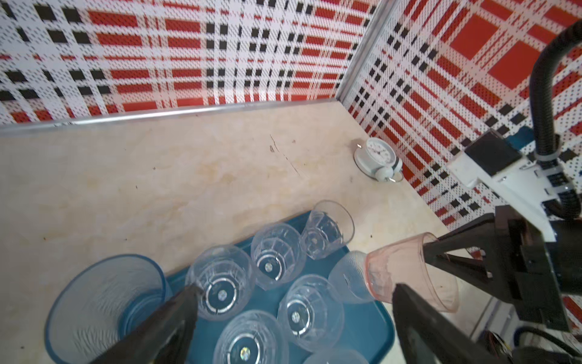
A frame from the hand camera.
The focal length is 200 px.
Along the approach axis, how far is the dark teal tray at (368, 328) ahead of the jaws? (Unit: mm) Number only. 156
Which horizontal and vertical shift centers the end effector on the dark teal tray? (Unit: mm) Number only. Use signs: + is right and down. [136, 305]
